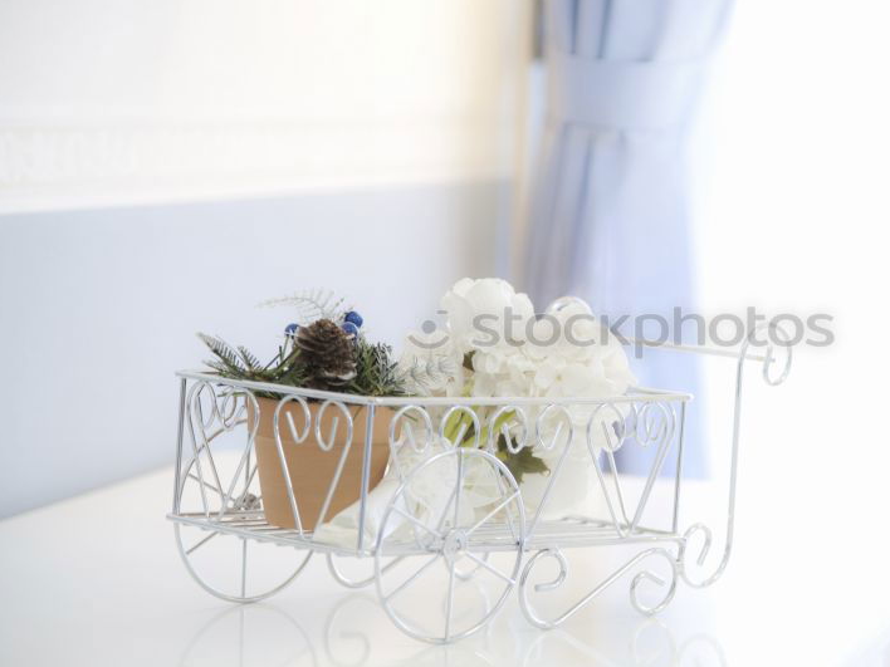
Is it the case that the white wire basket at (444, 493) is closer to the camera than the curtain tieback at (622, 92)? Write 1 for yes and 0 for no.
1
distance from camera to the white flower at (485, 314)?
The white flower at (485, 314) sits about 114.1 cm away.
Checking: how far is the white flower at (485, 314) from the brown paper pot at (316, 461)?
Close to 13.8 cm.
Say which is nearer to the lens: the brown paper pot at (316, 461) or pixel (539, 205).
the brown paper pot at (316, 461)
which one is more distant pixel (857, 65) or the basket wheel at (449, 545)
Pixel (857, 65) is deeper.
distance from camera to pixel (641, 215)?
Roughly 210.1 cm from the viewpoint.
